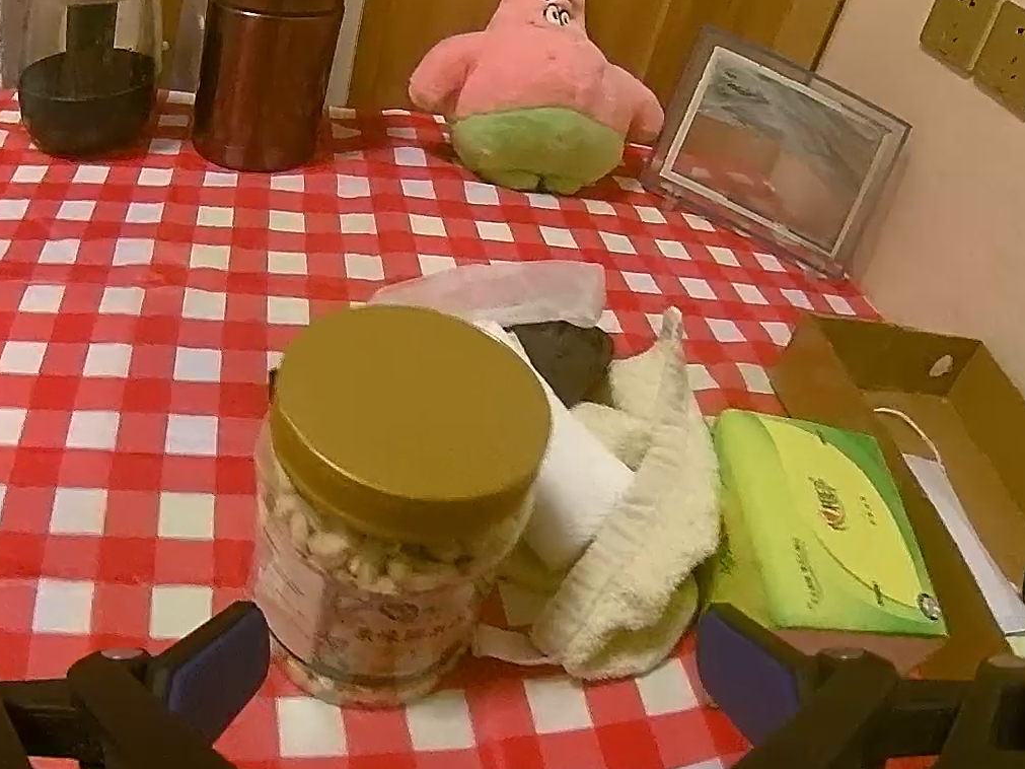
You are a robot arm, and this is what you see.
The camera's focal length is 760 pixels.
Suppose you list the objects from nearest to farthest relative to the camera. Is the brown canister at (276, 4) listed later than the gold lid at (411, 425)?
Yes.
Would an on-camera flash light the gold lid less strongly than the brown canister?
No.
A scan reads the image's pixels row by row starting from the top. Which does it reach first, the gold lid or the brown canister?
The brown canister.
